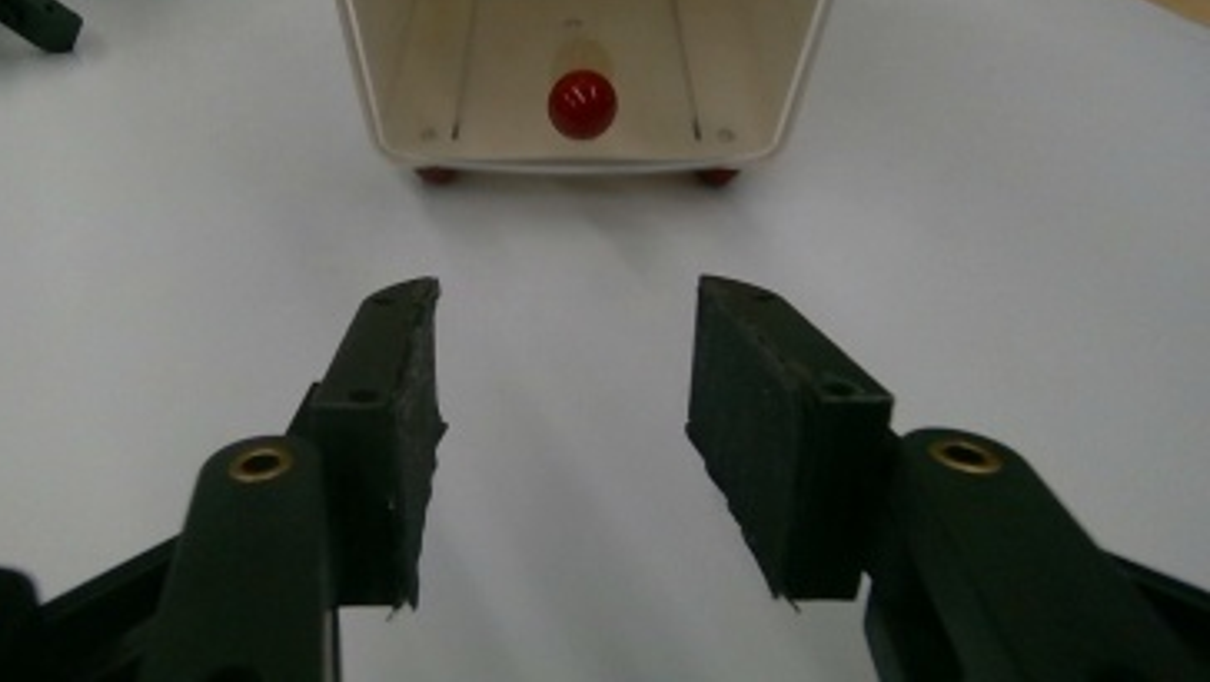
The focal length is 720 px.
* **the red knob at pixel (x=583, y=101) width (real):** 2 cm.
